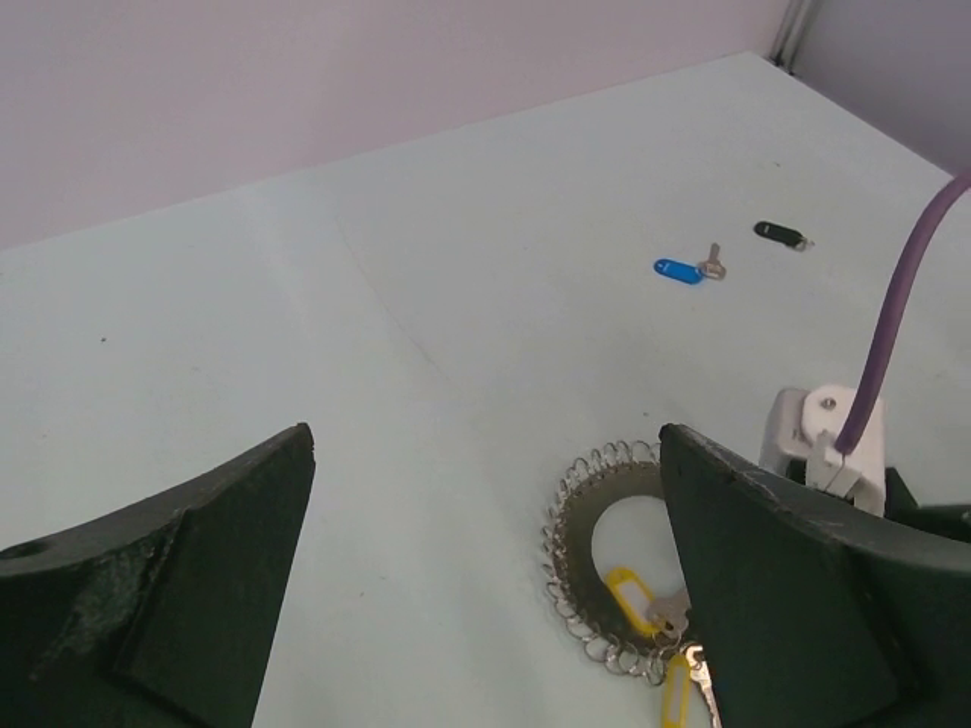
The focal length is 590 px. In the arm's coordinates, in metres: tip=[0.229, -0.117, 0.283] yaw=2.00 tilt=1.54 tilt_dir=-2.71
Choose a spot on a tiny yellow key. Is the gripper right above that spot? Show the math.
Tiny yellow key: at (625, 584)
Where the gripper would land: (486, 668)
Gap right in the image ≈ 0.094 m
Gap up in the image ≈ 0.051 m
Image right, in the arm's axes = (cos(yaw), sin(yaw)) = (cos(2.00), sin(2.00)) = (-0.416, 0.909)
Image up, in the arm's axes = (-sin(yaw), cos(yaw)) = (-0.909, -0.416)
Move = gap right × image right + gap up × image up = 0.094 × (-0.416, 0.909) + 0.051 × (-0.909, -0.416) = (-0.085, 0.064) m
Target = tip + move = (0.229, -0.117) + (-0.085, 0.064) = (0.144, -0.053) m
Length of the move = √((-0.085)² + 0.064²) = 0.106 m
Lined up (within 0.02 m)? 0.106 ≥ 0.02, so no
